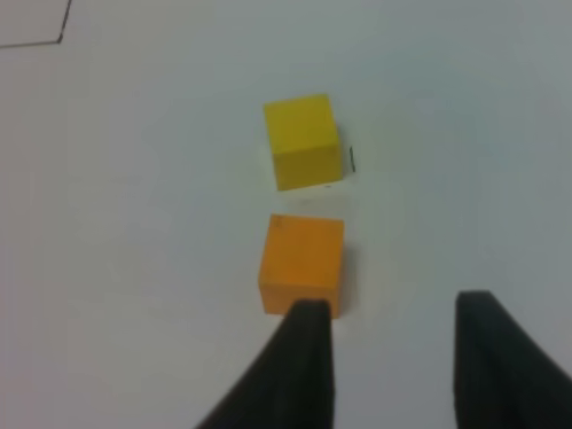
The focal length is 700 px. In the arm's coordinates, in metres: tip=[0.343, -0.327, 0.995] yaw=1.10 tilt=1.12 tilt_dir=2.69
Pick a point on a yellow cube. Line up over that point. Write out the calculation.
Yellow cube: at (302, 142)
Where the gripper would land: below the picture
Offset right in the picture ~ -0.036 m
Offset up in the picture ~ 0.220 m
Picture right, in the arm's axes = (cos(yaw), sin(yaw)) = (cos(1.10), sin(1.10)) = (0.454, 0.891)
Picture up, in the arm's axes = (-sin(yaw), cos(yaw)) = (-0.891, 0.454)
Move = offset right * picture right + offset up * picture up = -0.036 * (0.454, 0.891) + 0.220 * (-0.891, 0.454) = (-0.212, 0.068) m
New position = tip + move = (0.343, -0.327) + (-0.212, 0.068) = (0.131, -0.259) m
Length of the move = sqrt((-0.212)**2 + 0.068**2) = 0.223 m
Lined up before the move (within 0.02 m)? 0.223 >= 0.02, so no
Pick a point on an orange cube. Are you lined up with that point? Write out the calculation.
Orange cube: at (302, 263)
Where the gripper would land: below the picture
Offset right in the picture ~ -0.034 m
Offset up in the picture ~ 0.141 m
Picture right, in the arm's axes = (cos(yaw), sin(yaw)) = (cos(1.10), sin(1.10)) = (0.454, 0.891)
Picture up, in the arm's axes = (-sin(yaw), cos(yaw)) = (-0.891, 0.454)
Move = offset right * picture right + offset up * picture up = -0.034 * (0.454, 0.891) + 0.141 * (-0.891, 0.454) = (-0.141, 0.034) m
New position = tip + move = (0.343, -0.327) + (-0.141, 0.034) = (0.202, -0.293) m
Length of the move = sqrt((-0.141)**2 + 0.034**2) = 0.145 m
Lined up (within 0.02 m)? 0.145 >= 0.02, so no
